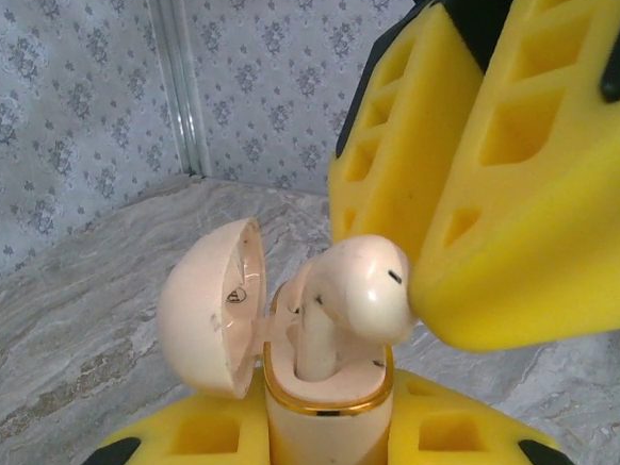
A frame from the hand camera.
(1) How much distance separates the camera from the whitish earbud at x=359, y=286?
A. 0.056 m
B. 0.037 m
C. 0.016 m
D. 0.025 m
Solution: A. 0.056 m
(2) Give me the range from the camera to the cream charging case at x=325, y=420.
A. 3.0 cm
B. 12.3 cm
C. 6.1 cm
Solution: C. 6.1 cm
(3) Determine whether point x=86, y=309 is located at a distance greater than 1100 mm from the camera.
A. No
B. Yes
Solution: A. No
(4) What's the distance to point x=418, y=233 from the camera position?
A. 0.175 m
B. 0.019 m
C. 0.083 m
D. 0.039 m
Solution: C. 0.083 m
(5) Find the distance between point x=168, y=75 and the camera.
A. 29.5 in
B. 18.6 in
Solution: A. 29.5 in
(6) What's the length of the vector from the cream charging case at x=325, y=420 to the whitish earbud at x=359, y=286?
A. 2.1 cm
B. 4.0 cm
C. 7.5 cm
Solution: A. 2.1 cm
